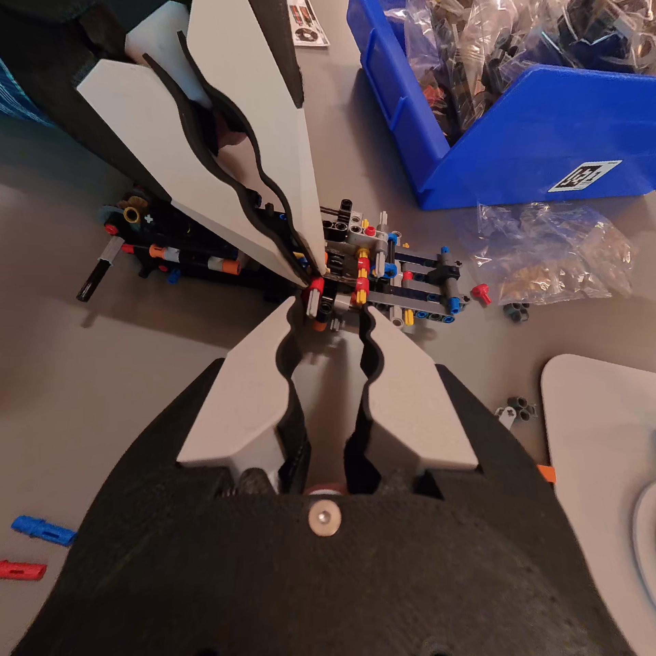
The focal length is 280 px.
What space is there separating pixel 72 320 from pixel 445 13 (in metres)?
0.315

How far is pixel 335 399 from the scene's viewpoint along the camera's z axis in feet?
0.526

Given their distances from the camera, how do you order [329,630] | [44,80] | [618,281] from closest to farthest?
[329,630], [44,80], [618,281]

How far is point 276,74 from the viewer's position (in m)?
0.096

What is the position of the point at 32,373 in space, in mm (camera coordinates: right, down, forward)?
(-148, 23, 138)

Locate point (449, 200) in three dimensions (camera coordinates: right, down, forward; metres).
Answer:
(0.095, -0.100, 0.215)

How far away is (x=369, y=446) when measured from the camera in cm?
7.3

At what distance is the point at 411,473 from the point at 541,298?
20.4 cm

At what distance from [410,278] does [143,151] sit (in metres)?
0.140

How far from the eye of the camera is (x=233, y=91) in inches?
3.80

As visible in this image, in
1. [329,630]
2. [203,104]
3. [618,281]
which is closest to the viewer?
[329,630]

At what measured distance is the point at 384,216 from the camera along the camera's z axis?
6.50 inches

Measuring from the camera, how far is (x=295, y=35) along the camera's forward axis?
0.895 feet

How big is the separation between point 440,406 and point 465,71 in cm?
23.8

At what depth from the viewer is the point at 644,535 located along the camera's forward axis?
0.506 feet

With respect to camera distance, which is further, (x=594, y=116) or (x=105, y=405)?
(x=594, y=116)

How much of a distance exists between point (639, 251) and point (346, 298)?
300mm

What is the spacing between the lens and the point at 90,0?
8.3 cm

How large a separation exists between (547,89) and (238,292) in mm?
192

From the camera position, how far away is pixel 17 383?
5.33 inches

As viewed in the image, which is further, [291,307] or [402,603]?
[291,307]

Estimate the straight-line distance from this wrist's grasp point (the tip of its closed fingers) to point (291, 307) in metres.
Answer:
0.036

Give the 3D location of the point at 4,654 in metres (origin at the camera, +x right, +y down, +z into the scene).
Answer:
(-0.123, 0.124, 0.104)

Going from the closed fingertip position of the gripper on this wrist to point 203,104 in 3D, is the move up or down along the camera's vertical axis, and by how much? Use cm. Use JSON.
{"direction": "up", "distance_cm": 8.4}

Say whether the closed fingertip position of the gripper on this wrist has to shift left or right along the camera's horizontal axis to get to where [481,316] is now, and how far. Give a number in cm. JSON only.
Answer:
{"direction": "right", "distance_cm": 11.1}

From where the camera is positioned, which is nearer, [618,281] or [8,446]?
[8,446]

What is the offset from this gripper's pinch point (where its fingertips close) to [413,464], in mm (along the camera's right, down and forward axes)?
(19, 46, -89)
